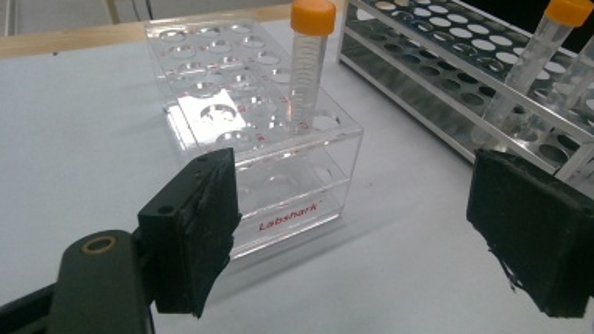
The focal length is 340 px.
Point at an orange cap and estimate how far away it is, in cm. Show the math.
Pixel: (313, 10)
Edges: (291, 16), (335, 16)
Apparent span = 335 − 291 = 44 px
True span ≈ 2.0 cm
Distance from the camera = focal length × true span ÷ apparent span = 340 × 2.0 ÷ 44 = 15.5 cm
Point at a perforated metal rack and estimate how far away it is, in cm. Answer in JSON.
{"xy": [414, 25], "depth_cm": 28.0}
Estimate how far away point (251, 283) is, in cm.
18.1
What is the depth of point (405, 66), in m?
0.292
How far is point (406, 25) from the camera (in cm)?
27.8
